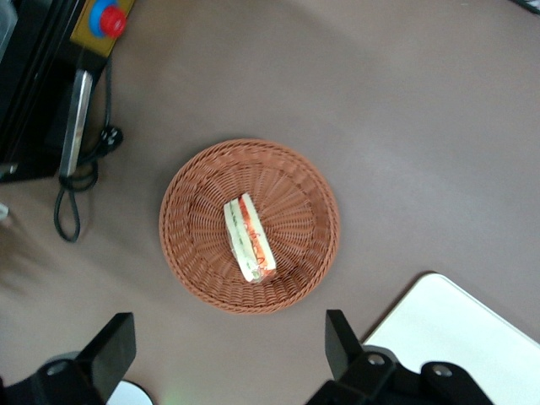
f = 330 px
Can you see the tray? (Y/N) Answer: Y
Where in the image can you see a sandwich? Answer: <249, 239>
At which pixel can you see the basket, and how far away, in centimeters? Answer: <181, 254>, 55.8 cm
